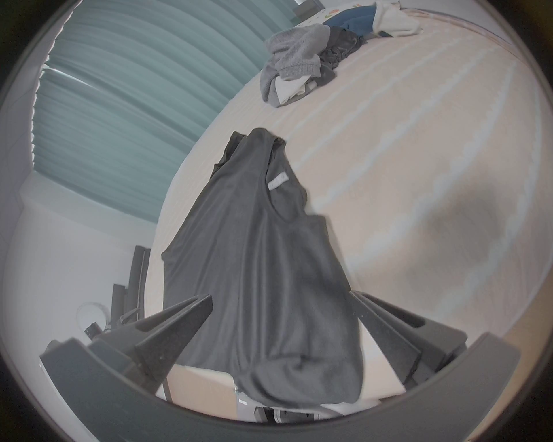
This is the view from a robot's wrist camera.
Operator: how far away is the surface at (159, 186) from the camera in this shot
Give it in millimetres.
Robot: Somewhere near 1630 millimetres.
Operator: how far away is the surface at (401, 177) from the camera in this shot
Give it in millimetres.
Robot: Somewhere near 114 millimetres.
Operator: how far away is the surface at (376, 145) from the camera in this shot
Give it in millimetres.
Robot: Somewhere near 139 millimetres.
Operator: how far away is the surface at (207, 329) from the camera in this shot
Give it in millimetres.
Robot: Somewhere near 211 millimetres.
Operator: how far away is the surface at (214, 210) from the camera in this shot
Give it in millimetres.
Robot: Somewhere near 323 millimetres.
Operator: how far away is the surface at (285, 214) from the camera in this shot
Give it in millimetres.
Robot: Somewhere near 184 millimetres.
